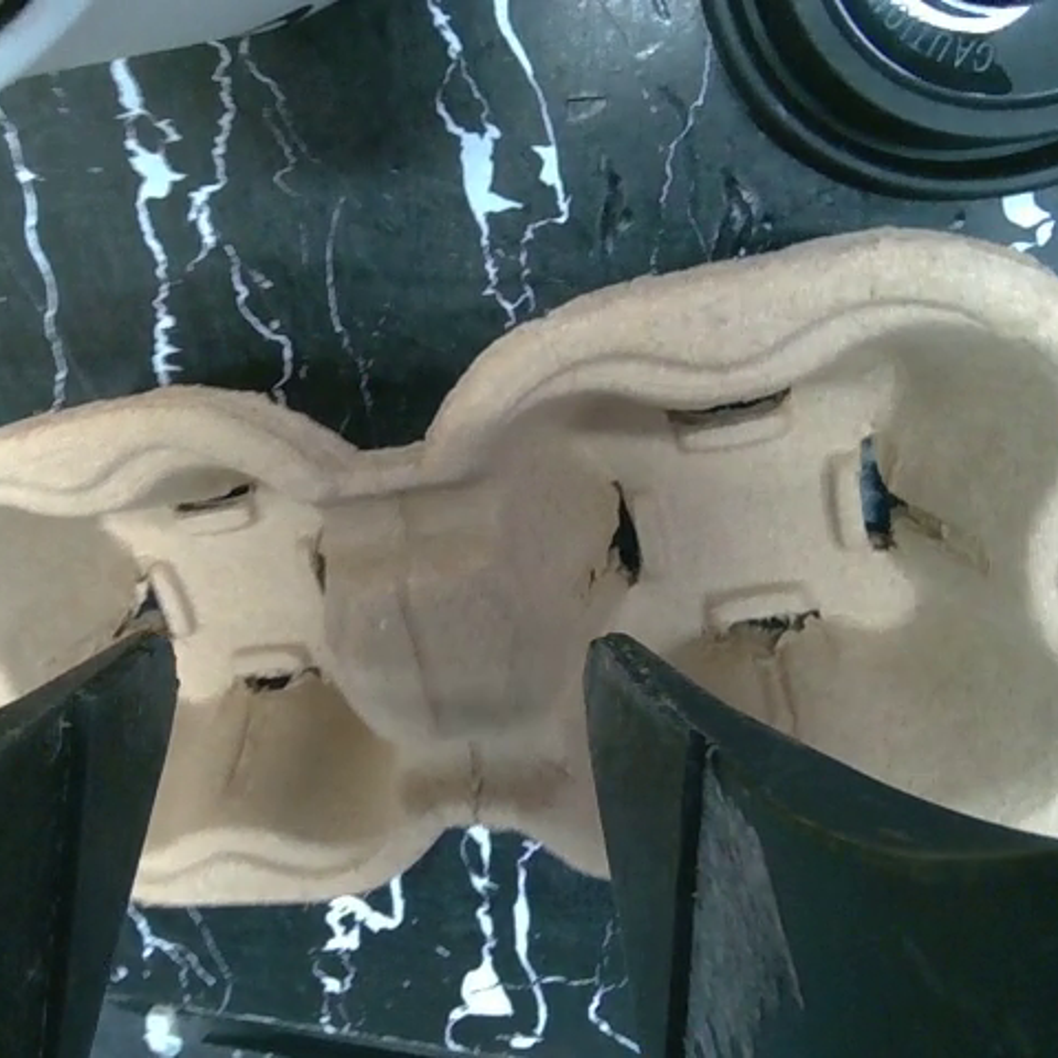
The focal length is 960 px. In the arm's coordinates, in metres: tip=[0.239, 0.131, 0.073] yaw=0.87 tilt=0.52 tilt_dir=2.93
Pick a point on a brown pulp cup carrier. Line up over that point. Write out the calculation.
Brown pulp cup carrier: pixel (801, 463)
Spot straight below the gripper: (386, 627)
Gap right in the image ~ 0.065 m
Gap up in the image ~ 0.019 m
Image right, in the arm's axes = (cos(yaw), sin(yaw)) = (cos(0.87), sin(0.87)) = (0.645, 0.764)
Image up, in the arm's axes = (-sin(yaw), cos(yaw)) = (-0.764, 0.645)
Move = gap right * image right + gap up * image up = 0.065 * (0.645, 0.764) + 0.019 * (-0.764, 0.645) = (0.027, 0.062) m
New position = tip + move = (0.239, 0.131) + (0.027, 0.062) = (0.266, 0.193) m
Distance to move = sqrt(0.027**2 + 0.062**2) = 0.068 m
Lined up before the move (within 0.02 m)? 0.068 >= 0.02, so no
